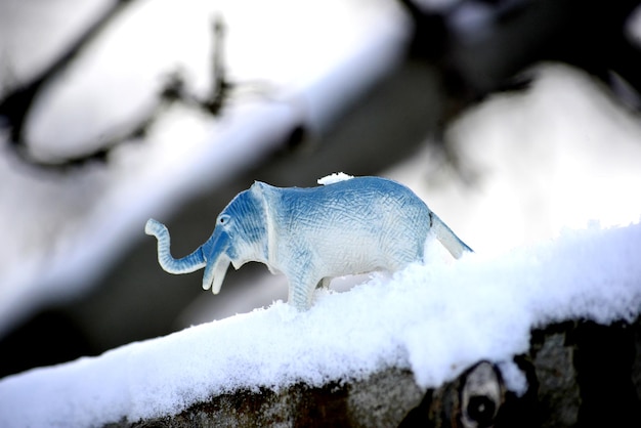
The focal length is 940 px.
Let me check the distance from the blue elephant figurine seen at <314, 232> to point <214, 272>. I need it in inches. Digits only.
0.9

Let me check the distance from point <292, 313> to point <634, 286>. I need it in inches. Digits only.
2.5

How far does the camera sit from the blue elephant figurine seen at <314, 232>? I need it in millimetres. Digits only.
183

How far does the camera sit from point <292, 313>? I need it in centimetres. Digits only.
18.1

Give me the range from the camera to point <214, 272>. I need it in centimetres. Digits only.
19.0

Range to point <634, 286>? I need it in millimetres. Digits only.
152

